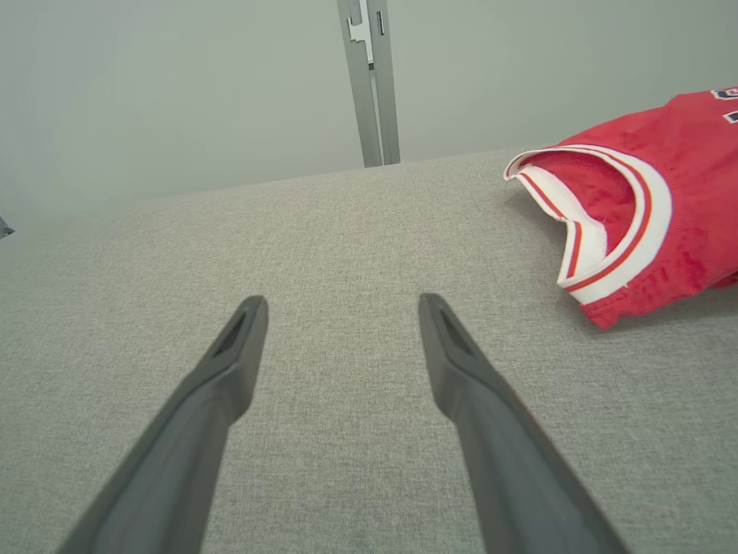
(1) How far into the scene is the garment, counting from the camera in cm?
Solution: About 23.1 centimeters
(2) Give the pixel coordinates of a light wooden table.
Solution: Not in view
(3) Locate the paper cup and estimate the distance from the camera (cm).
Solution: Can't see any paper cup
